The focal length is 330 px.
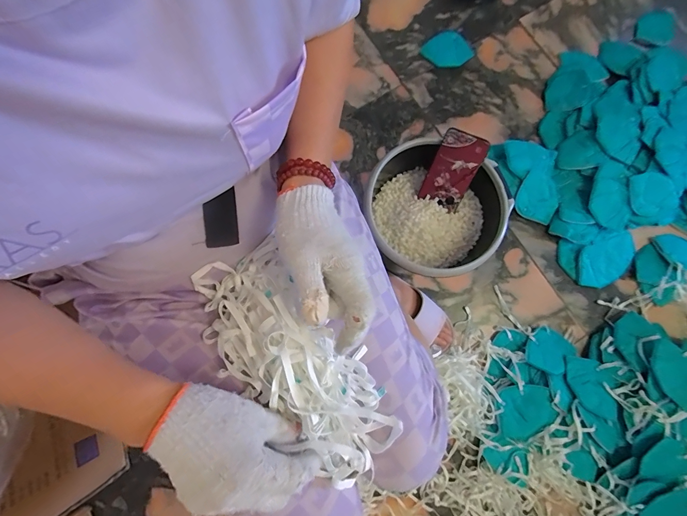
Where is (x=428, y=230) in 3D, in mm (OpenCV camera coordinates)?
(160, -51, 614)

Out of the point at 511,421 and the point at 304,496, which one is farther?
the point at 511,421

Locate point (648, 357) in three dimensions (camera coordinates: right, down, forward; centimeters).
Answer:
(67.8, 22.2, 72.5)

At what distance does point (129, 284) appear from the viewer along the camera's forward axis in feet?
1.146

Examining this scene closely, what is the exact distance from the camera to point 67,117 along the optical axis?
0.169 m

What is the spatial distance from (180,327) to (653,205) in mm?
1059

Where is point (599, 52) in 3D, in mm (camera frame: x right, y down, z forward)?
(725, -581, 925)

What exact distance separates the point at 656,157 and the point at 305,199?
3.175ft

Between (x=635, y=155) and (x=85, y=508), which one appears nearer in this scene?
(x=85, y=508)

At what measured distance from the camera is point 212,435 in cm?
25.1

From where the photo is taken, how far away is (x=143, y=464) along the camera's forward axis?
2.376 ft

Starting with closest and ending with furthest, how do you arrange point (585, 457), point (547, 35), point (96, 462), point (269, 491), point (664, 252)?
point (269, 491)
point (96, 462)
point (585, 457)
point (664, 252)
point (547, 35)

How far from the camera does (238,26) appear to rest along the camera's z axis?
0.618ft

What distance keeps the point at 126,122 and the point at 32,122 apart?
40 millimetres

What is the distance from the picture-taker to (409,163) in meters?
0.813

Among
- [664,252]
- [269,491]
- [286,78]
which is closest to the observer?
[286,78]

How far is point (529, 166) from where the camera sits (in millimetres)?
826

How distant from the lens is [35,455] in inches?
20.78

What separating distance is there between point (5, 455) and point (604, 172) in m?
1.218

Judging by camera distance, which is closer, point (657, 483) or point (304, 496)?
point (304, 496)

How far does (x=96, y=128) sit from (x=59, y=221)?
0.065 metres

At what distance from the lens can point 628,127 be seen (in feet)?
2.683

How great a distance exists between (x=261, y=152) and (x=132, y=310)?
0.758 ft
